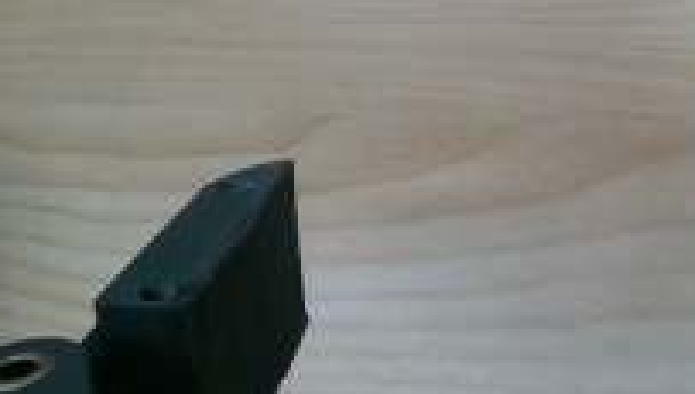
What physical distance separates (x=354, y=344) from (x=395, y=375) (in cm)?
1.3

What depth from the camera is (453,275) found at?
164mm

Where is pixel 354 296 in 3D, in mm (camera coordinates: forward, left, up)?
(171, -2, -22)

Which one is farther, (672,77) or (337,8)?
(337,8)

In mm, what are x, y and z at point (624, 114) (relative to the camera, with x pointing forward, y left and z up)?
(169, -66, 20)

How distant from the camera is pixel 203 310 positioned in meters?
0.074

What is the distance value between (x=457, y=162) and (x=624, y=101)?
0.143 feet

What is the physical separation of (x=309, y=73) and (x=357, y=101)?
2.2cm

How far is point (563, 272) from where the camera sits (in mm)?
154

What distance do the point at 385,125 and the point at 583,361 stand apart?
0.083m

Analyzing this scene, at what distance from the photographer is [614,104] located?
0.172 m

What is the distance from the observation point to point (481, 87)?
0.629 ft

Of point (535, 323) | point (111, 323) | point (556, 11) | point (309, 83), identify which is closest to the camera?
point (111, 323)

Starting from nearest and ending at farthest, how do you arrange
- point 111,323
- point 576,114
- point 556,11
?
point 111,323, point 576,114, point 556,11

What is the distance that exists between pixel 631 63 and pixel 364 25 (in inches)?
3.22

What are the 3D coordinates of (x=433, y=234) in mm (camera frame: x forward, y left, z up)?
(172, -20, -9)

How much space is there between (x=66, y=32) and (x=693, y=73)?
214 millimetres

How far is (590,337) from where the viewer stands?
14.4 cm

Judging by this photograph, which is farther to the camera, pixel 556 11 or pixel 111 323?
pixel 556 11

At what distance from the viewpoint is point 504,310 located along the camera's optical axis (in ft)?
0.506

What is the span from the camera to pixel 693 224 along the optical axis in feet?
0.484

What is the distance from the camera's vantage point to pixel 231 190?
0.095 meters

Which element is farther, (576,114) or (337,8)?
(337,8)
